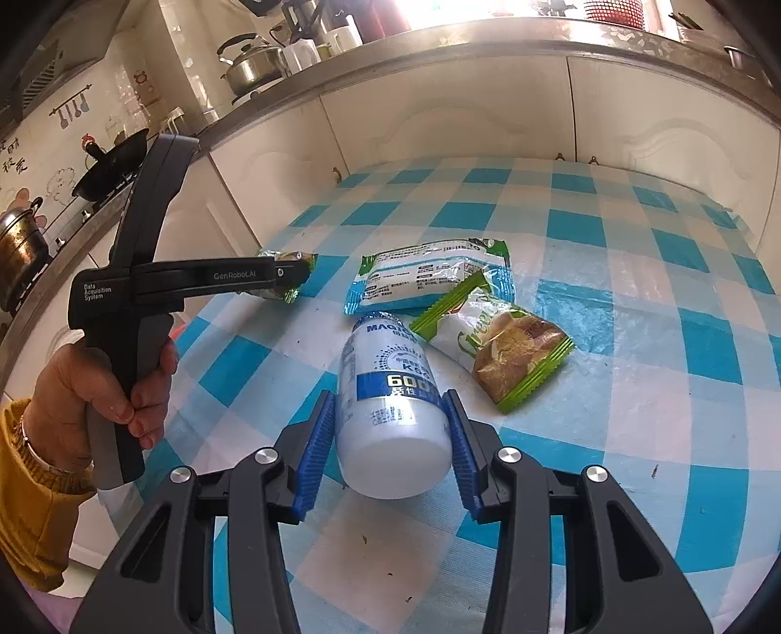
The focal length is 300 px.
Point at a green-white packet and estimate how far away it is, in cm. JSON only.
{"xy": [508, 346], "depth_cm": 14.8}
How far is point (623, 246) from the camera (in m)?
0.194
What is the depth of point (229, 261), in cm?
14.3
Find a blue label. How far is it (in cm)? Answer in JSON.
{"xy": [372, 384], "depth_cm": 10.4}
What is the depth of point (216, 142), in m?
0.554
